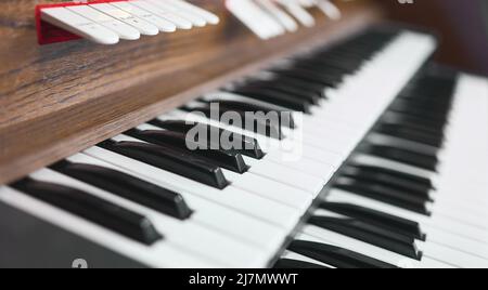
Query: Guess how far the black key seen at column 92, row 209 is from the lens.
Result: 40.6 cm
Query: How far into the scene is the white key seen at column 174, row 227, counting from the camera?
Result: 41.0 cm
